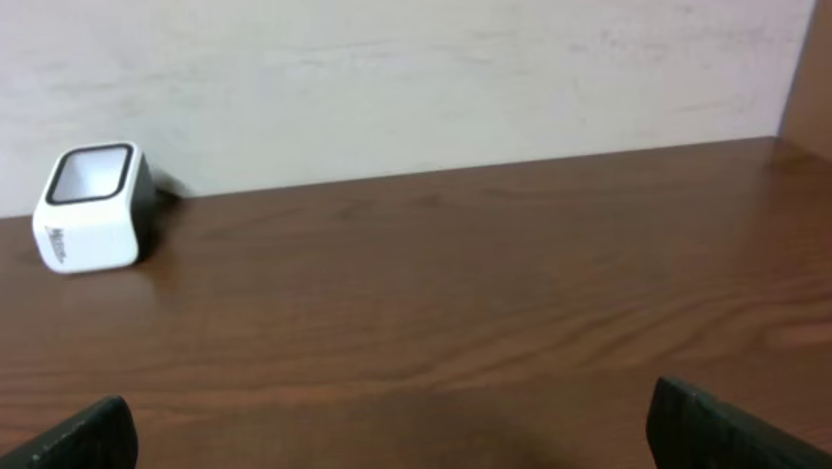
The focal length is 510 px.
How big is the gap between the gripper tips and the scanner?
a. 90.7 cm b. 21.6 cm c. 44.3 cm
c
